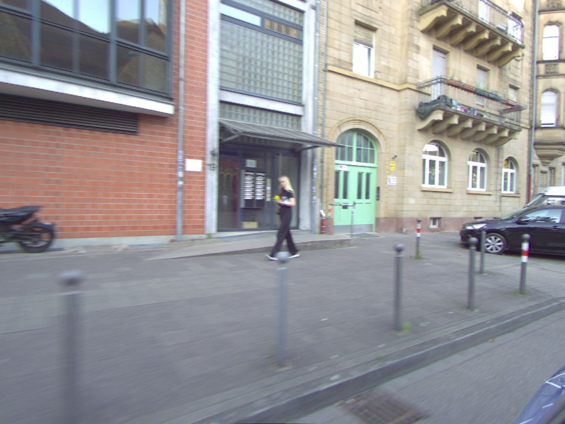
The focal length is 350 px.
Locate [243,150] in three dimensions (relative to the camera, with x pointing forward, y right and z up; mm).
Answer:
(12133, -1372, 2061)

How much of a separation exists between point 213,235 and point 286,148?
144 inches

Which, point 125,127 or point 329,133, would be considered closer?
point 125,127

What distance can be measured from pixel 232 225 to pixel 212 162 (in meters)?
3.06

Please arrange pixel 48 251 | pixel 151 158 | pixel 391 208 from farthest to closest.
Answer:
pixel 391 208 → pixel 151 158 → pixel 48 251

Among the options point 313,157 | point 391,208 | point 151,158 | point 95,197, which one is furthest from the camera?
point 391,208

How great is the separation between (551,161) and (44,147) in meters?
25.2

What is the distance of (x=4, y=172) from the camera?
6.97 m

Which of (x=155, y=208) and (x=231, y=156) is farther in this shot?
(x=231, y=156)

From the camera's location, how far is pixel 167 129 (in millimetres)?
8756

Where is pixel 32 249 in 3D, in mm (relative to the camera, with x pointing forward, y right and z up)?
(6693, -4834, -707)

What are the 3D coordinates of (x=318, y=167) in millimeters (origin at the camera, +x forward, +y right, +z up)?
(11477, 1180, 1396)

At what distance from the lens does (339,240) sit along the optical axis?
943 centimetres

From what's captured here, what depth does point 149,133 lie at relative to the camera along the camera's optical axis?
27.9ft

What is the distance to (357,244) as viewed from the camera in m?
9.74

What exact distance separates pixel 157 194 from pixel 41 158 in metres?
2.50

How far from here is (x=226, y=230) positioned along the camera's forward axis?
10.1 meters

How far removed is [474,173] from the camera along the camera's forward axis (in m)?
16.3

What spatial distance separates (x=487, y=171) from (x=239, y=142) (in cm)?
1302

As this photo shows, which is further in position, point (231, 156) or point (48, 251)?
point (231, 156)

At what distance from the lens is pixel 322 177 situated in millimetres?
11617

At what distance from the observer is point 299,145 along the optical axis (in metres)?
11.2

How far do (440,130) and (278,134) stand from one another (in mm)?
8611
